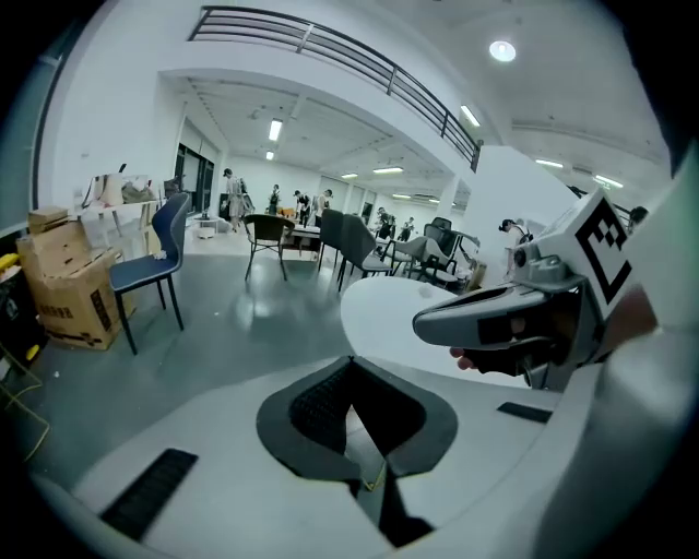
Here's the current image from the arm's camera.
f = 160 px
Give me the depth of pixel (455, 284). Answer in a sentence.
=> From the viewpoint of this photo, pixel (455, 284) is 119.0 in away.
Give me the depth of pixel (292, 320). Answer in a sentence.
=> From the viewpoint of this photo, pixel (292, 320) is 49.0 in away.
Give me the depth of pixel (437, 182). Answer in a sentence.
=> From the viewpoint of this photo, pixel (437, 182) is 177.2 in away.
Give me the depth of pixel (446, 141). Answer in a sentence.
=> From the viewpoint of this photo, pixel (446, 141) is 114.3 in away.
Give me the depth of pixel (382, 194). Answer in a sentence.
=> From the viewpoint of this photo, pixel (382, 194) is 209.5 in away.
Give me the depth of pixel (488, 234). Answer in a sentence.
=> From the viewpoint of this photo, pixel (488, 234) is 128.4 in away.
